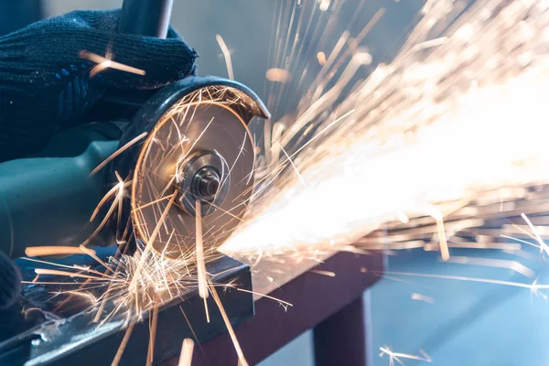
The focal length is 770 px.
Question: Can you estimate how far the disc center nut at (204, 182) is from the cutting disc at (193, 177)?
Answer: around 0.9 centimetres

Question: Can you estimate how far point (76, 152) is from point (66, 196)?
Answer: around 3.7 centimetres

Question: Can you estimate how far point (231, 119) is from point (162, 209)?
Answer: around 8.8 centimetres

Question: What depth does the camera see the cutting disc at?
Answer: around 56.4 centimetres

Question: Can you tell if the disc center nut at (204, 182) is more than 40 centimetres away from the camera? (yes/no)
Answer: yes

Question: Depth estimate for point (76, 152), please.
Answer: around 55.9 centimetres

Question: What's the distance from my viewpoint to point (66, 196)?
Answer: around 54.1 centimetres

